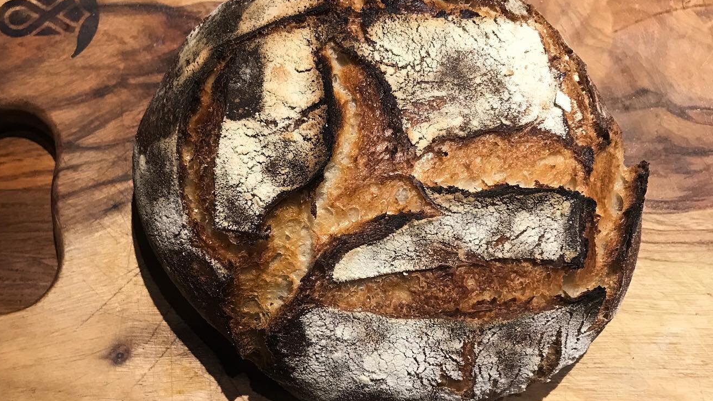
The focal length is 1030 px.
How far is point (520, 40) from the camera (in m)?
0.425
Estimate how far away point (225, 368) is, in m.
0.488
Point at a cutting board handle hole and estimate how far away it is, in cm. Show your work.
Position in the image: (8, 216)
Endpoints: (4, 312), (16, 112)
Size in pixels = √((16 − 4)² + (312 − 112)²) = 200 px
True size ≈ 10.0 cm
Depth = focal length × true size ÷ size in pixels = 1030 × 10.0 ÷ 200 = 51.5 cm
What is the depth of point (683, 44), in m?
0.515
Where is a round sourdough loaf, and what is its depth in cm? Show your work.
Position in the image: (390, 190)
Endpoints: (161, 84), (619, 293)
Size in pixels = √((619 − 161)² + (293 − 84)²) = 503 px
True size ≈ 20.4 cm
Depth = focal length × true size ÷ size in pixels = 1030 × 20.4 ÷ 503 = 41.8 cm
